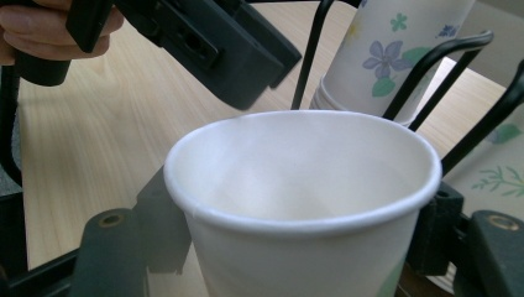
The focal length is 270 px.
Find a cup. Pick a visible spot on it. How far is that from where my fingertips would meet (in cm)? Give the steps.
Where the fingertips would meet: at (282, 163), depth ≈ 11.2 cm
Cup: at (300, 186), depth ≈ 9.3 cm
Forward = object depth − fingertip depth = 9.3 − 11.2 = -1.9 cm
Right of the fingertips ≈ 0.5 cm
Down from the fingertips ≈ 0.7 cm
Straight-line distance = √(forward² + right² + down²) = √((-1.9)² + 0.5² + 0.7²) = 2.1 cm
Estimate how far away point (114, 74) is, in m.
0.279
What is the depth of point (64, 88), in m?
0.252
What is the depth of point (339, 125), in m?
0.087
